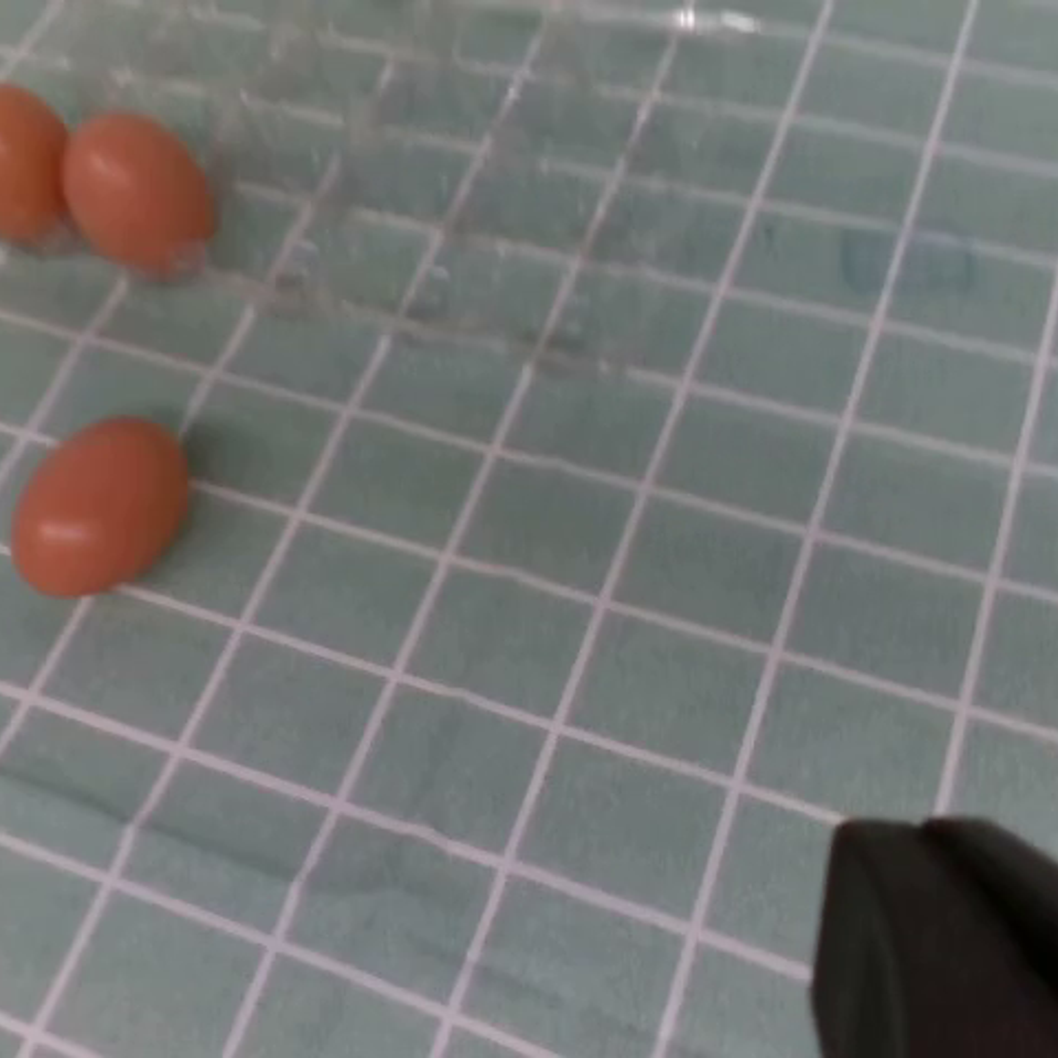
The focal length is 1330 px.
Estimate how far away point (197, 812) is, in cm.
35.6
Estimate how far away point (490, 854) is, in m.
0.343
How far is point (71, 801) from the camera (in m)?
0.362
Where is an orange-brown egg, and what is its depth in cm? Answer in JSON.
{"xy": [137, 188], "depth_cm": 40.9}
